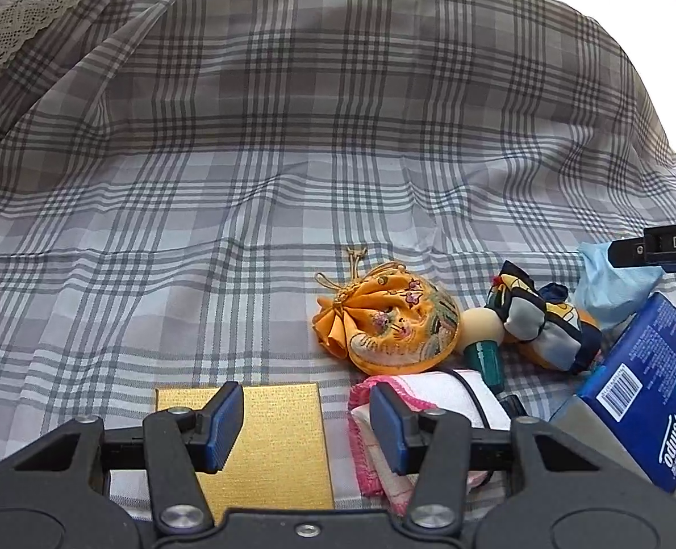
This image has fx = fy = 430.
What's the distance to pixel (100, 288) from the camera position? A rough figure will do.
11 in

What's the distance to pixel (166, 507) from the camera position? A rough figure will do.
2 in

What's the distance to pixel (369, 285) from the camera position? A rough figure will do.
11 in

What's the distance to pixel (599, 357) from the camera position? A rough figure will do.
11 in

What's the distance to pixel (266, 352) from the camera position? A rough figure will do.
11 in

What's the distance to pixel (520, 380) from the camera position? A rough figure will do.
11 in

